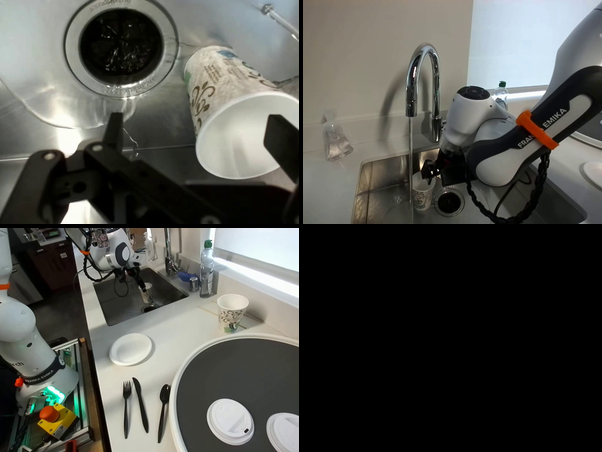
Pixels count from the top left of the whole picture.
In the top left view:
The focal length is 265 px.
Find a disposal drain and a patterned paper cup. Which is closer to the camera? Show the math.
Disposal drain: at (121, 47), depth ≈ 29.0 cm
Patterned paper cup: at (228, 84), depth ≈ 20.3 cm
Comparison: 20.3 < 29.0
Closer to the camera: patterned paper cup
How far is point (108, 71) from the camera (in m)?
0.299
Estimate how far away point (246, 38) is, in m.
0.289
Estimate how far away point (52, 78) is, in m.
0.285
